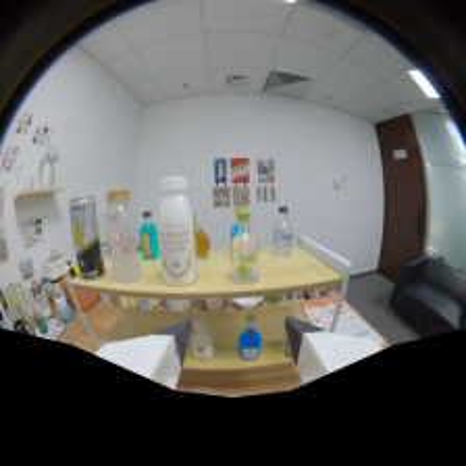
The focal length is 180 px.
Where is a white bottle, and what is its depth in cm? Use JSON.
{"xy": [177, 244], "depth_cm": 23.0}
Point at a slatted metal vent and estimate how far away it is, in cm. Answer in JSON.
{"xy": [283, 84], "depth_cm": 147.8}
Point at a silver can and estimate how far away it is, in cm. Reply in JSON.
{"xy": [84, 231], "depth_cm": 22.2}
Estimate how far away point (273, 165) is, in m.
1.970
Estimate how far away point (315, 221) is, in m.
2.114
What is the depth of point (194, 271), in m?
0.253
